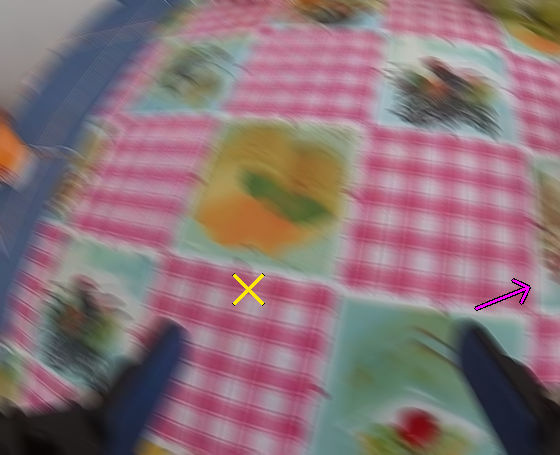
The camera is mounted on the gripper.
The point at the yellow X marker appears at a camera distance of 210 millimetres.
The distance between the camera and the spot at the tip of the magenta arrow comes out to 165 millimetres.
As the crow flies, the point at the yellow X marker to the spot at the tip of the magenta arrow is 177 millimetres.
